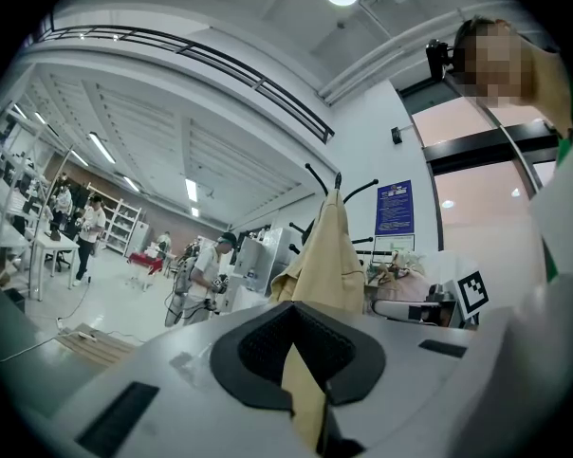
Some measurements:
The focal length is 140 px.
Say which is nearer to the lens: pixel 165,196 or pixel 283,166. Pixel 283,166 is closest.
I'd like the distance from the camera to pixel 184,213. Its depth is about 4.42 meters.
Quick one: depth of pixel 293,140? Roughly 1.43 meters.
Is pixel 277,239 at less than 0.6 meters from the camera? No
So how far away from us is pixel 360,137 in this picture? The camera is 1.59 meters from pixel 360,137.
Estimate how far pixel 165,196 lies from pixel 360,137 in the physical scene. Around 5.74 meters, point to point.
